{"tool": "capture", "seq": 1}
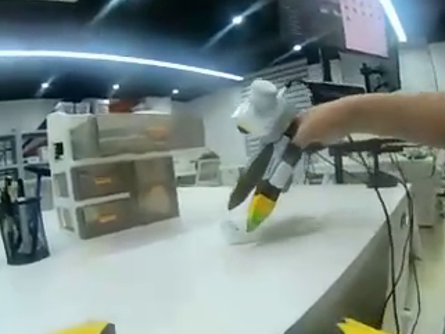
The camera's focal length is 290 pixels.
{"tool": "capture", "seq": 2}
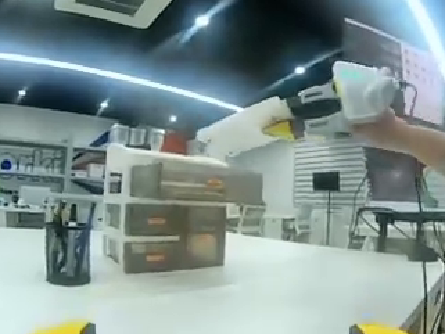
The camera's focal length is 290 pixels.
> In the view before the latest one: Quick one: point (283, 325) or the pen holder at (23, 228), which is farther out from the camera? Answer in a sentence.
The pen holder at (23, 228) sits farther back.
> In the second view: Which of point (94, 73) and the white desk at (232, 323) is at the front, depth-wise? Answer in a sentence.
It's the white desk at (232, 323).
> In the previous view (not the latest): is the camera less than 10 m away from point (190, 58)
yes
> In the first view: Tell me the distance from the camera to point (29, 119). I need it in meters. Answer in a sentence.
Point (29, 119) sits about 4.51 m away.
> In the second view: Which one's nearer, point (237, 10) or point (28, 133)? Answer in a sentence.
Point (237, 10) is closer to the camera.
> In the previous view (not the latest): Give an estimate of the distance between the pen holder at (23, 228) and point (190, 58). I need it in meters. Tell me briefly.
About 4.84 m apart.
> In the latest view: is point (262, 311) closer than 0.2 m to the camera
no
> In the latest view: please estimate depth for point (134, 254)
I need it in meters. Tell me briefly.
Looks like 0.48 m.
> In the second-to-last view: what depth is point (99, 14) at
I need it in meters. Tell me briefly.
Roughly 2.95 m.
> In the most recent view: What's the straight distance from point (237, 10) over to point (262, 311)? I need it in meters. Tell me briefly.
2.99 m or so.
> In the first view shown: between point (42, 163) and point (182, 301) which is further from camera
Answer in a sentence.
My answer is point (42, 163).
